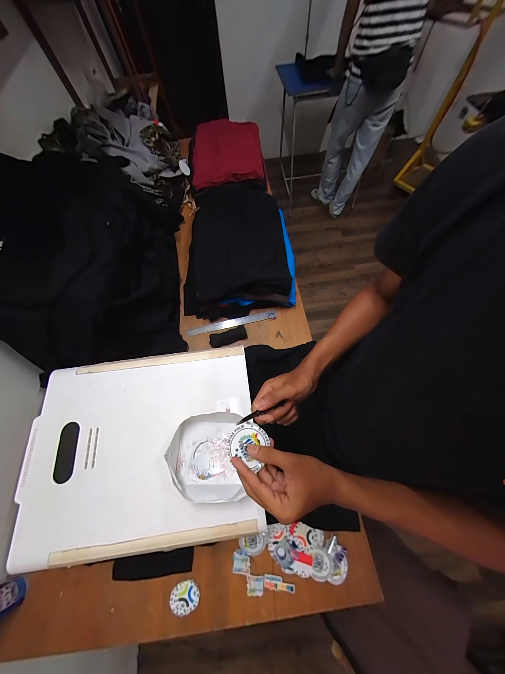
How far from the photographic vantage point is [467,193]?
21.4 centimetres

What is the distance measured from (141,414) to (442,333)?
636mm

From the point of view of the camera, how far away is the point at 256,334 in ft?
2.58

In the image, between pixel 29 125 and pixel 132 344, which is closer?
pixel 132 344

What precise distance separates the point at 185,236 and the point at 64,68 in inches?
37.63

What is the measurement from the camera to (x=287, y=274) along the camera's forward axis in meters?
0.78

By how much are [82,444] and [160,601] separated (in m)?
0.42

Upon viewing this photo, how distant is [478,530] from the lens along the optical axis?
272 mm

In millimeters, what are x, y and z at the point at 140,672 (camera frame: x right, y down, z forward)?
(-503, 1511, 1009)

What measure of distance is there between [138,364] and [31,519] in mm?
359

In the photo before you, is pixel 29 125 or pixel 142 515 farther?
pixel 29 125

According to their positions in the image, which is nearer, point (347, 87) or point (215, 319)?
point (215, 319)

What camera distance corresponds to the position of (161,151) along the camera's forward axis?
0.98 metres

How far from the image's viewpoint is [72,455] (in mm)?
503

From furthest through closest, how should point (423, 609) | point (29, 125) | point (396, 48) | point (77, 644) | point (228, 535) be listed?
point (396, 48)
point (29, 125)
point (423, 609)
point (77, 644)
point (228, 535)

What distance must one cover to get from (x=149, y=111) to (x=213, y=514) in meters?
1.68

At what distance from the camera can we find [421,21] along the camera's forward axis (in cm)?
123.6

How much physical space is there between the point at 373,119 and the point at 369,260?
36.27 inches

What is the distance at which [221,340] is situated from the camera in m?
0.76

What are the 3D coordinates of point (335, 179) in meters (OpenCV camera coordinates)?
(0.731, -1.389, 1.977)

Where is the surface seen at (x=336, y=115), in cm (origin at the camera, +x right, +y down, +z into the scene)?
(58.8, -154.0, 155.9)

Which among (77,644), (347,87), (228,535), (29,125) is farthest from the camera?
(347,87)

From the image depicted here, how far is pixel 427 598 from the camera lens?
0.63 meters
